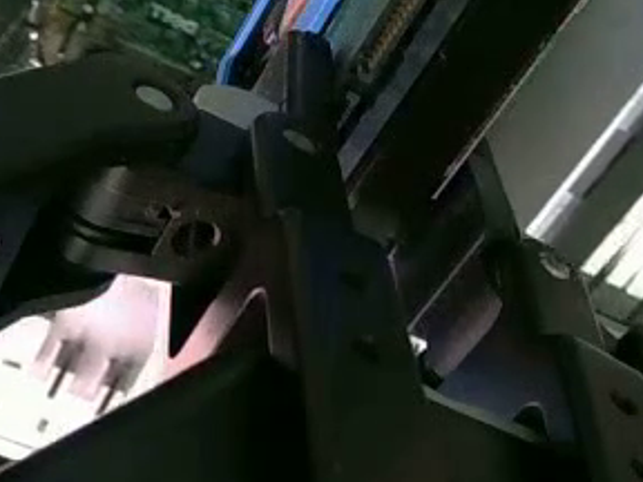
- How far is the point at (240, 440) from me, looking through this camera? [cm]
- 7.8 centimetres
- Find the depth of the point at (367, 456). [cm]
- 7.4 centimetres
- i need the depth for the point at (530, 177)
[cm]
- 41.5 centimetres
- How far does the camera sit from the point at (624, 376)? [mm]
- 103 millimetres
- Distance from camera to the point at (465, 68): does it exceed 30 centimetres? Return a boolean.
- false
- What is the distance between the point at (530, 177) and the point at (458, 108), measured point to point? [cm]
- 28.8 centimetres
